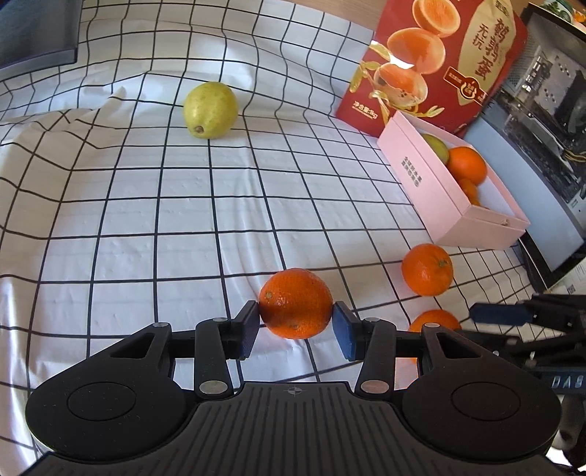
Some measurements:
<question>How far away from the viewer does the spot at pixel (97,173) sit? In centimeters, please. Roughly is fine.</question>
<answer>20 centimeters.</answer>
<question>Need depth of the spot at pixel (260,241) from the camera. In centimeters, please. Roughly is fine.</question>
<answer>21 centimeters.</answer>
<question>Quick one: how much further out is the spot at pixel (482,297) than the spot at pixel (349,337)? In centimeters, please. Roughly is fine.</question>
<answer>16 centimeters.</answer>
